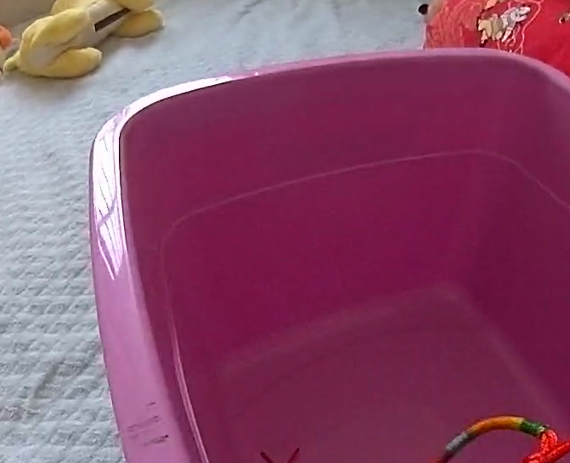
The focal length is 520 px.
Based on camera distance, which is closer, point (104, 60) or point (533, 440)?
point (533, 440)

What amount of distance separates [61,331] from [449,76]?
1.068 ft

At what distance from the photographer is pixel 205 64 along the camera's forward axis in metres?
0.715

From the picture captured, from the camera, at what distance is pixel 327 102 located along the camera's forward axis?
267 millimetres

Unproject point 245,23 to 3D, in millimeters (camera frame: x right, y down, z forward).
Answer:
(-80, -353, 832)

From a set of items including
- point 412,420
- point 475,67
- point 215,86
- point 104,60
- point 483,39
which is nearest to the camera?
point 215,86

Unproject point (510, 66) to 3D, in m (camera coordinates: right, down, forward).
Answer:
(0.123, -0.103, 0.276)

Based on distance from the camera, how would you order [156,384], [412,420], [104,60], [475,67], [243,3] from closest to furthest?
[156,384]
[475,67]
[412,420]
[104,60]
[243,3]

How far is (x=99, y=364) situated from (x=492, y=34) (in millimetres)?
430

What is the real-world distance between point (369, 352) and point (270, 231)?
0.113 metres

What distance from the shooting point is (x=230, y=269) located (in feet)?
0.986

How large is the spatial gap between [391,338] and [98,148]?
0.769 feet

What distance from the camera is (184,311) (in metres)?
0.284

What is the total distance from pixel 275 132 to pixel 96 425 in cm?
21.8

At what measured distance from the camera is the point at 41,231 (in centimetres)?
47.1

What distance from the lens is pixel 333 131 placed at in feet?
0.912

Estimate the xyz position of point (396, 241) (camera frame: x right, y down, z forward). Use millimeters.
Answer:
(73, 6, 339)

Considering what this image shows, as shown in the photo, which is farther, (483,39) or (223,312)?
(483,39)

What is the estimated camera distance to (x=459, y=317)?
0.361 meters

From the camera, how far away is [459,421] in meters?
0.300

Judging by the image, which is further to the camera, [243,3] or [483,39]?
[243,3]

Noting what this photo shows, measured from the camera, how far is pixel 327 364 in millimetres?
337

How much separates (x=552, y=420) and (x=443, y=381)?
80 millimetres
